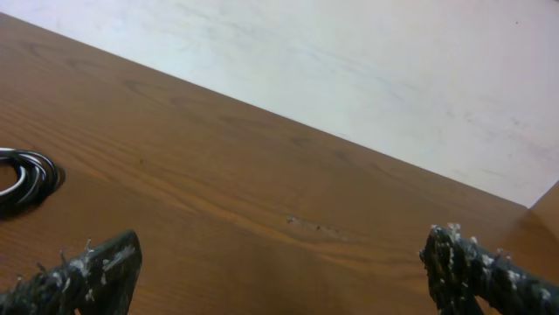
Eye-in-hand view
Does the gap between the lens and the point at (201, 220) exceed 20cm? yep
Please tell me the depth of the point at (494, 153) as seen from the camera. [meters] 0.565m
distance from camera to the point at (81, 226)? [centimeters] 26.4cm
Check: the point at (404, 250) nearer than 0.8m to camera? yep
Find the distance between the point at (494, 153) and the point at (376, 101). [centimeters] 26.4cm
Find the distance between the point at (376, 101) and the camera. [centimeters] 55.4cm
